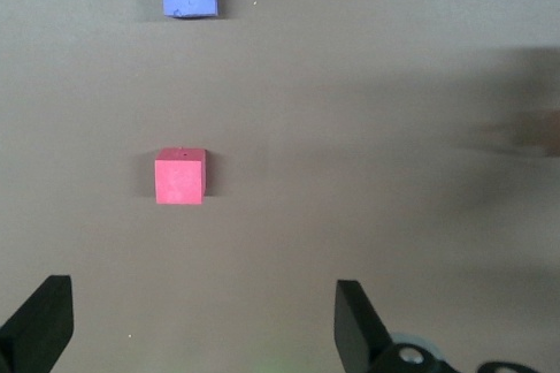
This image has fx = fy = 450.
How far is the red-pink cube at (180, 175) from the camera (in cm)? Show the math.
True size ≈ 7.7 cm
Opposite edges: (180, 147), (180, 204)
Apparent size = 204 - 147 = 57 px
Depth = focal length · true size / apparent size = 450 · 7.7 / 57 = 60.8 cm
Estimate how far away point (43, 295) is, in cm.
13.3
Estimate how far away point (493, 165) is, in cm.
62.1
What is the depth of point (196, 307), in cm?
67.7
